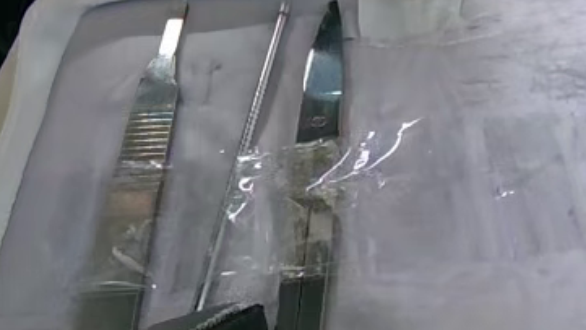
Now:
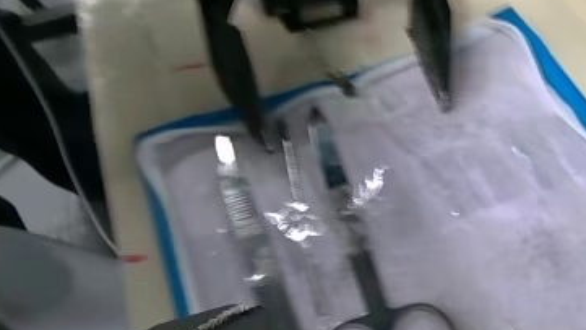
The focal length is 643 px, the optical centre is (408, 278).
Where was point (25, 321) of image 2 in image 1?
out of view
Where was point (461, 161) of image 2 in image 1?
[565, 141]
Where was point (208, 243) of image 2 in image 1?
[64, 191]
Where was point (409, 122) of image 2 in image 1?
[495, 53]
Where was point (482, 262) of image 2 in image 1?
out of view
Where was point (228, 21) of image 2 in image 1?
out of view
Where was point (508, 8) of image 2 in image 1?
out of view
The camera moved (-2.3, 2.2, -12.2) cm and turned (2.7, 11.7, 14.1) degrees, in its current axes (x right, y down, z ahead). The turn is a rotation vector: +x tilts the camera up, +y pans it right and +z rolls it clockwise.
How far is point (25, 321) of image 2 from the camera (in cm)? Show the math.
In image 1: out of view, so can't triangulate
Estimated depth: about 35.9 cm
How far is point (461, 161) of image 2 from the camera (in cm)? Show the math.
In image 1: (565, 141)
Lens distortion: small
Corrected for the turn = (565, 141) rotated by (-2.7, -11.7, -14.1) degrees = (398, 158)
Disparity in x = 398 - 461 = -63 px
Pixels from centre = 398 - 408 = -10 px
Depth = (focal length * move right - pixels from centre * move ahead) / disparity = (643 * (-2.3) - (-10) * (-12.2)) / (-63) = (-1478.9 - 122) / (-63) = -1600.9 / (-63) = 25.4 cm
